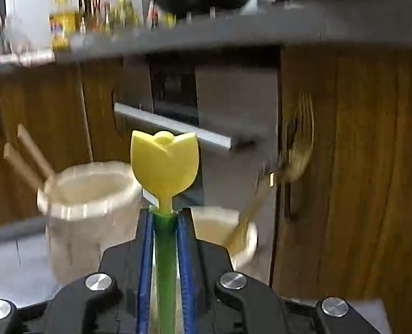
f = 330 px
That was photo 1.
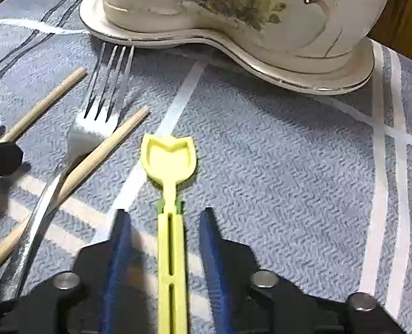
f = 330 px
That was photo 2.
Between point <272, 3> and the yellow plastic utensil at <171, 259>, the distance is 11.1 cm.
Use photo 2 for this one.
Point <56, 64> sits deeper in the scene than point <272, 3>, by 5.9 cm.
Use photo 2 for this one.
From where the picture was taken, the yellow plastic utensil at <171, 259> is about 12.1 cm away.
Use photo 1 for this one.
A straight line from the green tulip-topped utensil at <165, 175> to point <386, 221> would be 31.4 cm long.
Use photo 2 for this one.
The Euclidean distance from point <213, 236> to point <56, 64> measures 14.9 cm.
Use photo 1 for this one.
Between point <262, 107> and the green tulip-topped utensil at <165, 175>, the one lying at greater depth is point <262, 107>.
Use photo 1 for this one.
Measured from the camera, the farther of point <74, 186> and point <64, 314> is point <74, 186>.
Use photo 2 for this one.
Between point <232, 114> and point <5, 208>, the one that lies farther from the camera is point <232, 114>.
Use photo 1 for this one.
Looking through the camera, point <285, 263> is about 49.6 cm away.
